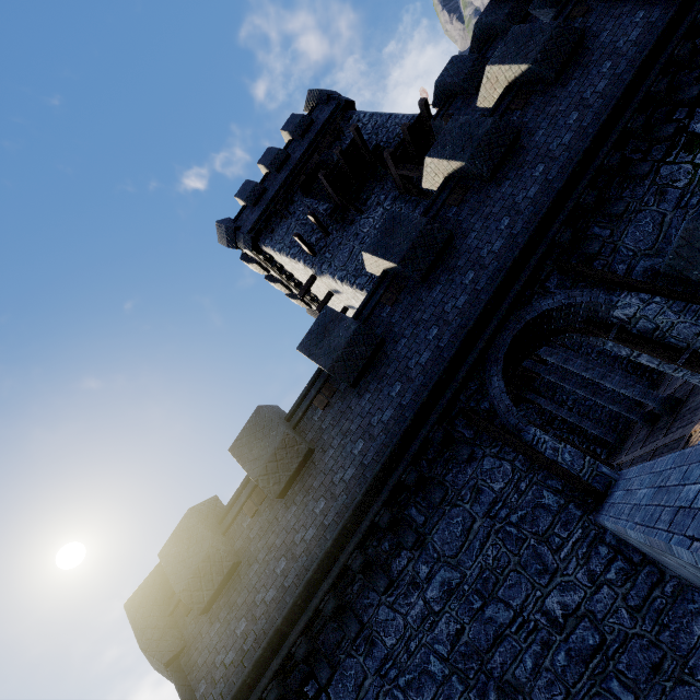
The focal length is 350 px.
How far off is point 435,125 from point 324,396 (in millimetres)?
12535

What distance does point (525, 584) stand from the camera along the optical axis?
593cm

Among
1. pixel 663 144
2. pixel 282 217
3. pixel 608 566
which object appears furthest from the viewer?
pixel 282 217

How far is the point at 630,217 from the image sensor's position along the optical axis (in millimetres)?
7227

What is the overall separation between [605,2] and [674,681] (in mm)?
14080

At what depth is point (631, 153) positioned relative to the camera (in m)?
7.68

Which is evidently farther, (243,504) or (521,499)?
(243,504)

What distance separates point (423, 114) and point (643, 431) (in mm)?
16252

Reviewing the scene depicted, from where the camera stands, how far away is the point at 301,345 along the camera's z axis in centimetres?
873

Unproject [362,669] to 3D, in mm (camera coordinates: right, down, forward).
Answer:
(236, 5999, 6562)

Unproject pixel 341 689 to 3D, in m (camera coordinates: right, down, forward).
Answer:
(-0.15, 6.41, 6.60)

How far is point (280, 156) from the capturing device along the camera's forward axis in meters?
20.9

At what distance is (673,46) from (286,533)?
13.7 meters

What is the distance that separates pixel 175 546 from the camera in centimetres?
830

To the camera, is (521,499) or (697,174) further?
(697,174)

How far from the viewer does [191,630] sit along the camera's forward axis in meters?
7.91

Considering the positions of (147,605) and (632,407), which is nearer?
(147,605)

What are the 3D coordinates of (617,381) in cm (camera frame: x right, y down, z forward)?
(909, 106, 1190)

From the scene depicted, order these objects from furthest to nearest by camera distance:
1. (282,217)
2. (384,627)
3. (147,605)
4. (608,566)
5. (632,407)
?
(282,217) > (632,407) > (147,605) > (384,627) > (608,566)

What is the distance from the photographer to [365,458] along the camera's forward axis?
748 cm

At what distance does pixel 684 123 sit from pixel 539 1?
19.8 ft

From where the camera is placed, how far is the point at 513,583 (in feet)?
19.7

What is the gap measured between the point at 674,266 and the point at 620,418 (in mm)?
19010
